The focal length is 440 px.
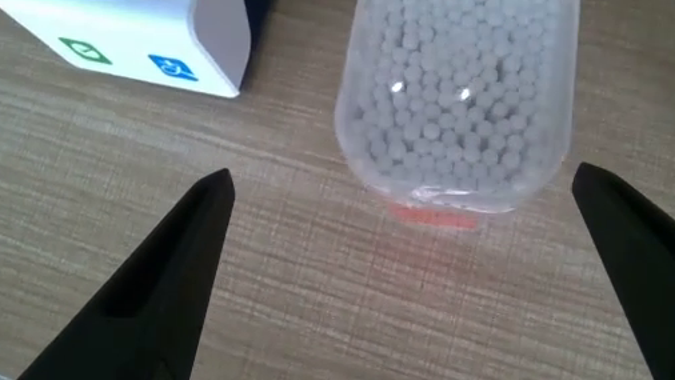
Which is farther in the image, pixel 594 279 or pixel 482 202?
pixel 594 279

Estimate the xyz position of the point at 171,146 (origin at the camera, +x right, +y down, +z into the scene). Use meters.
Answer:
(-0.083, -0.022, 0.226)

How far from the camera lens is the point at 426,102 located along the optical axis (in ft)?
0.38

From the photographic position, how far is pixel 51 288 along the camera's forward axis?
0.22 m

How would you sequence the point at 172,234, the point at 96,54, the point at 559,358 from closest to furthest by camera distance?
the point at 172,234 → the point at 559,358 → the point at 96,54

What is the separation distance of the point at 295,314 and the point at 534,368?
10.5cm

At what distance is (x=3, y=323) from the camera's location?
0.735 ft

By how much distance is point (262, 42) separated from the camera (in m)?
0.23

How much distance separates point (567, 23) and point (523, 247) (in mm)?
101

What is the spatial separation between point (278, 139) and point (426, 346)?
0.12 meters

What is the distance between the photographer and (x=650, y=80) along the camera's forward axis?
188 millimetres

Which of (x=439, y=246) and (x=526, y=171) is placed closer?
(x=526, y=171)

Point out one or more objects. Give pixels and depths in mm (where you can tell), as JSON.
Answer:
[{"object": "white barcode scanner", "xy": [130, 18], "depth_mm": 172}, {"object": "red label", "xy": [436, 216]}]

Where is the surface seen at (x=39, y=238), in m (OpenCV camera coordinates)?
(-0.151, 0.025, 0.230)

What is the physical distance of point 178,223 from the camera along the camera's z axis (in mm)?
97

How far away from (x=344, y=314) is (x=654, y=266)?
0.13m

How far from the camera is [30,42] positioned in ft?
0.83

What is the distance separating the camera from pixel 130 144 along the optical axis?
230mm
